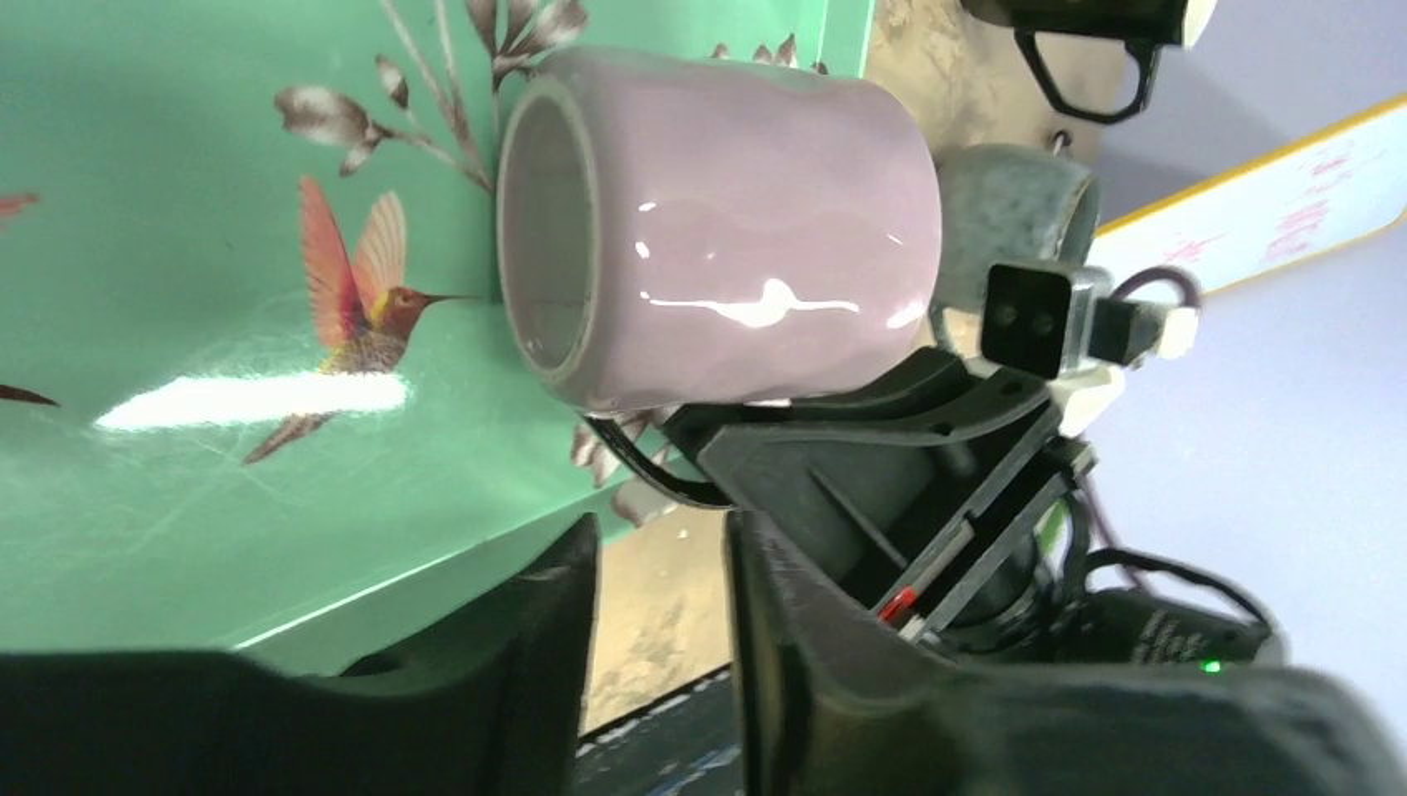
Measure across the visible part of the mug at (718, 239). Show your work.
True size ~ 11.2 cm
Edges: (498, 222), (938, 256)
Size in pixels = sqrt((938 - 498)**2 + (256 - 222)**2) = 441 px
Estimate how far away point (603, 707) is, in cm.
33.2
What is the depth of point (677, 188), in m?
0.138
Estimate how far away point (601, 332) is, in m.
0.144
